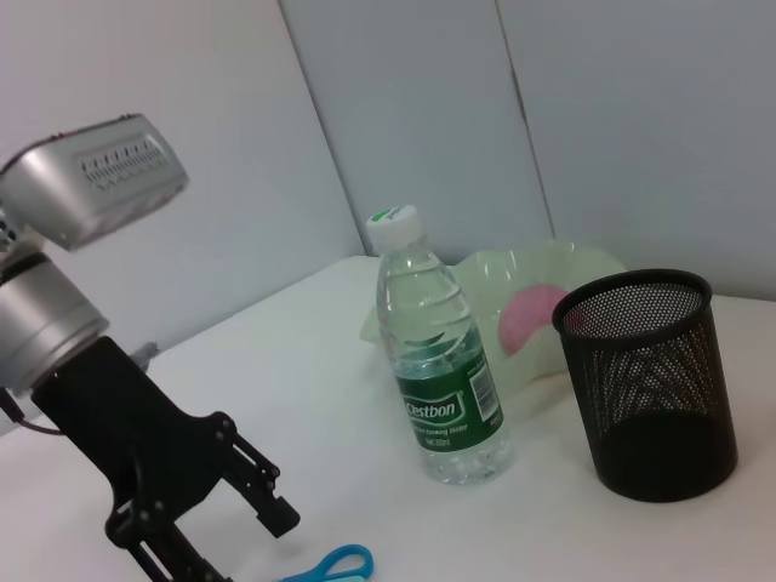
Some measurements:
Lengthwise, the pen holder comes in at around 128 mm.
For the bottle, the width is 57 mm.
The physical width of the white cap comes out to 32 mm.
